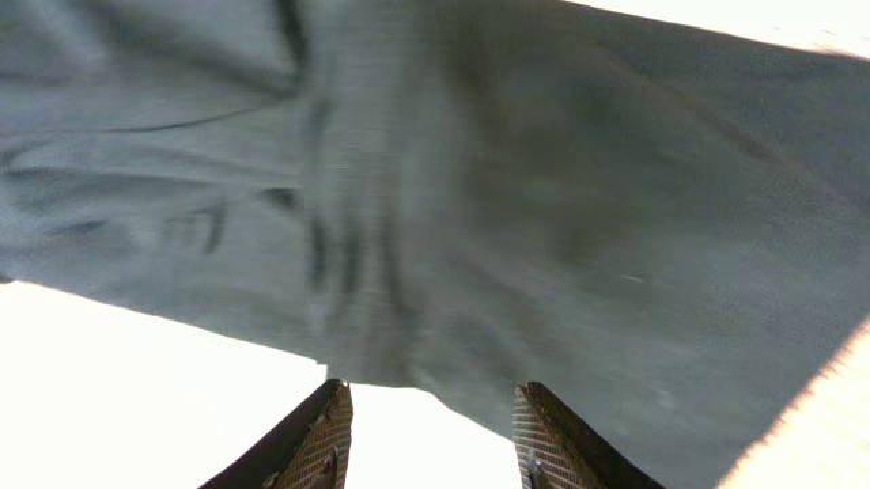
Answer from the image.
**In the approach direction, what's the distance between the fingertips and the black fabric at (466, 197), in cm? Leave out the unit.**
9.2

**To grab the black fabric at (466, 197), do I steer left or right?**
right

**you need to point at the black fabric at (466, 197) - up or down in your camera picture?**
up

